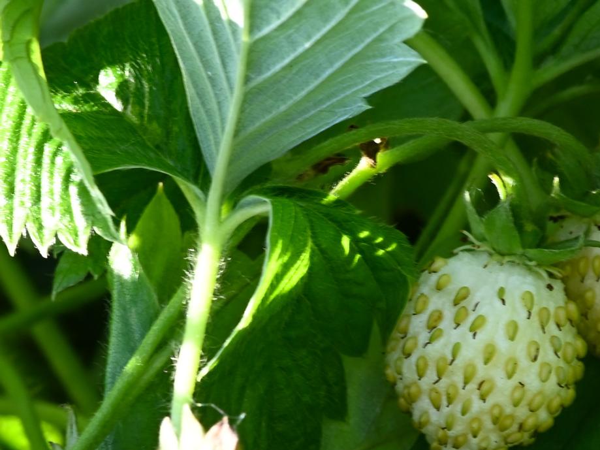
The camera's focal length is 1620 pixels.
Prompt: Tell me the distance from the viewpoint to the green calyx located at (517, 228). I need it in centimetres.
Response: 15.3 centimetres

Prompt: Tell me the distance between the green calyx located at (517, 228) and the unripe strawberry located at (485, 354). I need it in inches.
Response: 0.5 inches

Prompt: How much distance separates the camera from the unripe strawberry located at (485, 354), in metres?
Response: 0.150 metres

